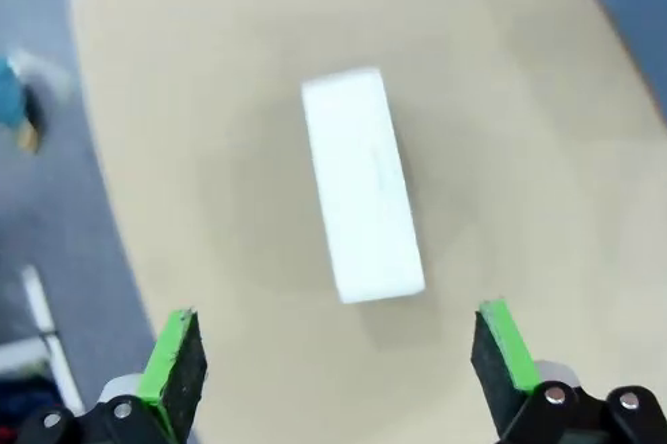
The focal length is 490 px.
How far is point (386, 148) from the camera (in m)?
0.270
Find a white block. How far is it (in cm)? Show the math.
Location: (374, 253)
Opposite edges: (339, 74), (383, 298)
Size in the image = √((383 - 339)² + (298 - 74)²) = 228 px
Actual size ≈ 13.0 cm
Distance = focal length · actual size / size in the image = 490 · 13.0 / 228 = 27.9 cm
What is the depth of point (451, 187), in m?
0.332
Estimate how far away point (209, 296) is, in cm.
34.2
